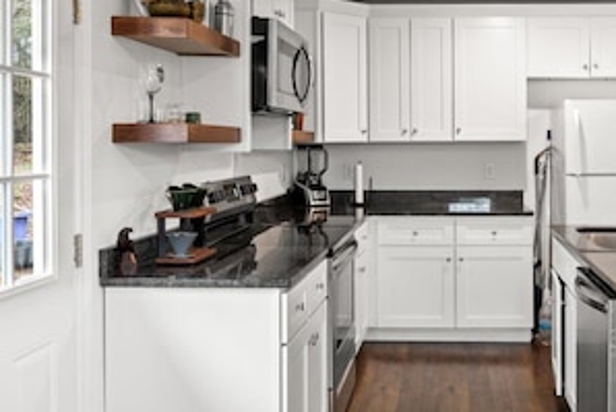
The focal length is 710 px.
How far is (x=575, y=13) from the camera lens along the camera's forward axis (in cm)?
457

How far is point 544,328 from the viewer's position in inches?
185

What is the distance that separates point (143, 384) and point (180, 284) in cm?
36

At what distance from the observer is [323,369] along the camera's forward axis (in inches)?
121

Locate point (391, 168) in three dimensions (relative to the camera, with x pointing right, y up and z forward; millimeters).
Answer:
(627, 277, 5260)

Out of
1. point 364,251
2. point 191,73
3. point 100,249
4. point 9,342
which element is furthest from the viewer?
point 364,251

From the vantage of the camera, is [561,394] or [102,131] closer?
[102,131]

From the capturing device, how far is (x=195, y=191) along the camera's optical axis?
2809 mm

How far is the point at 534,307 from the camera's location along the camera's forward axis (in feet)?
15.3

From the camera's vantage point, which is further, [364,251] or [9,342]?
[364,251]

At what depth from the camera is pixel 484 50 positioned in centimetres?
467

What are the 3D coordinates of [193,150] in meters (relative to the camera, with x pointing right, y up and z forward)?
(-0.47, 0.25, 3.18)

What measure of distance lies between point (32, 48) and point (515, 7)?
11.3 ft

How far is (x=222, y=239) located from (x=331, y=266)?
53 centimetres

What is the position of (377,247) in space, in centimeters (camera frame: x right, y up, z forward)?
(46, -27, 469)

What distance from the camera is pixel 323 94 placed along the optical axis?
4.61 m

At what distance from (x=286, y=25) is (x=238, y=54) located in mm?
713

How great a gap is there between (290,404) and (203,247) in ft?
2.35

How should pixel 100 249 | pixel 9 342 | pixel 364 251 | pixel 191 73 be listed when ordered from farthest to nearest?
pixel 364 251
pixel 191 73
pixel 100 249
pixel 9 342

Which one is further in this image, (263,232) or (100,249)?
(263,232)

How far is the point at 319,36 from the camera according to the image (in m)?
4.54

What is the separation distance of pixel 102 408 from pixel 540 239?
3.23 metres

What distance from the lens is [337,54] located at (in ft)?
15.2
